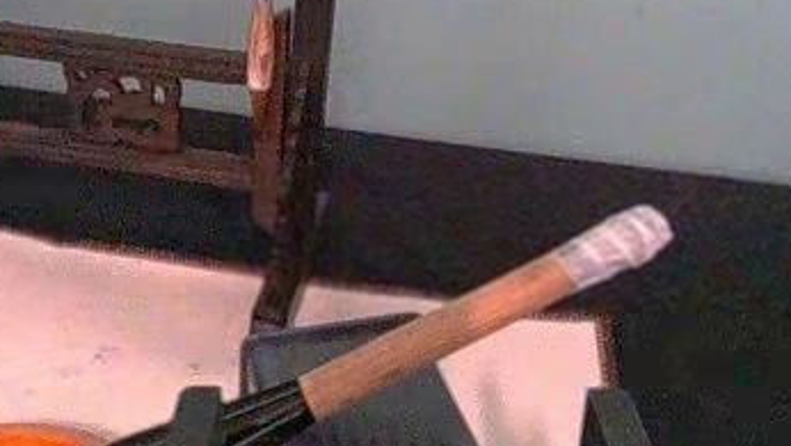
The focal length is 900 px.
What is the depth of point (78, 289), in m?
0.38
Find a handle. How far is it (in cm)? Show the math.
Pixel: (634, 234)
Opposite edges: (306, 401), (666, 221)
Size in pixels = √((666 - 306)² + (401 - 221)²) = 402 px
Actual size ≈ 11.5 cm
Depth = focal length × actual size / size in pixels = 900 × 11.5 / 402 = 25.7 cm
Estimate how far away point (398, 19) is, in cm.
50.8
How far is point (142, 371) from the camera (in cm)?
34.3
